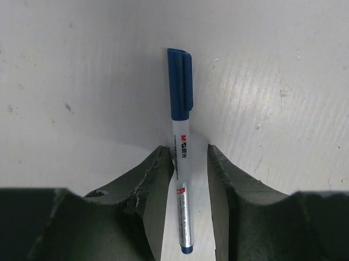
What forward advance puts the fingertips level with the blue cap at x=180, y=85? No need to be exact. Use a full sentence. Answer: For the fingertips to be even with the blue cap at x=180, y=85, the arm must advance 0.02 m.
Can you confirm the jaws are lined up with the blue cap at x=180, y=85 to within 0.02 m? Answer yes or no. Answer: No
In this picture, how far from the camera is the blue pen at x=180, y=136? No need to be exact. Use a full sentence. Answer: The blue pen at x=180, y=136 has a depth from the camera of 0.14 m.
